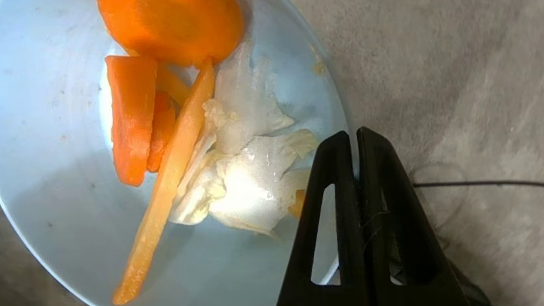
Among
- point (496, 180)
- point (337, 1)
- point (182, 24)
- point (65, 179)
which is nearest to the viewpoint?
point (182, 24)

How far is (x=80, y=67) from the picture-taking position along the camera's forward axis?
0.158 metres

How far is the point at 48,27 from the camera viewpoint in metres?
0.142

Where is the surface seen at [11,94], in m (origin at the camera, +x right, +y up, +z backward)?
(-0.079, 0.018, -0.144)

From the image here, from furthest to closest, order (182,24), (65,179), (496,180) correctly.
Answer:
(496,180) → (65,179) → (182,24)

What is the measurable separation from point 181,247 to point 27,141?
62 millimetres

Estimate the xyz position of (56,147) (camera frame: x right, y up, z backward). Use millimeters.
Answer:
(-73, 2, -160)

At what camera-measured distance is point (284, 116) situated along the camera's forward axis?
5.88 inches

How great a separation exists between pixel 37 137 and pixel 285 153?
0.267ft

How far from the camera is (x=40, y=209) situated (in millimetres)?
152

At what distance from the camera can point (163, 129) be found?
0.487ft

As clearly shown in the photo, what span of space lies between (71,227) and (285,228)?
73 mm

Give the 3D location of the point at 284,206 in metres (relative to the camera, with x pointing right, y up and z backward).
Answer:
(0.005, -0.019, -0.152)

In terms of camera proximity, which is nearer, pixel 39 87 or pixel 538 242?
pixel 39 87

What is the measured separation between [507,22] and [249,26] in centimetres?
59.5

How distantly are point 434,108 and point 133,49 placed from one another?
1.968 feet

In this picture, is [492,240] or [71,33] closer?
[71,33]

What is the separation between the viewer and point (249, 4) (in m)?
0.143

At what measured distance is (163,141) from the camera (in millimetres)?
149

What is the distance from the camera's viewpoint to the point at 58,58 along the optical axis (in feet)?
0.496

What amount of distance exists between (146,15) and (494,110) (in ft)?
2.141

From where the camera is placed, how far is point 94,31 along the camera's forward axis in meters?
0.154

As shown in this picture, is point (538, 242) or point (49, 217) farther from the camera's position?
point (538, 242)
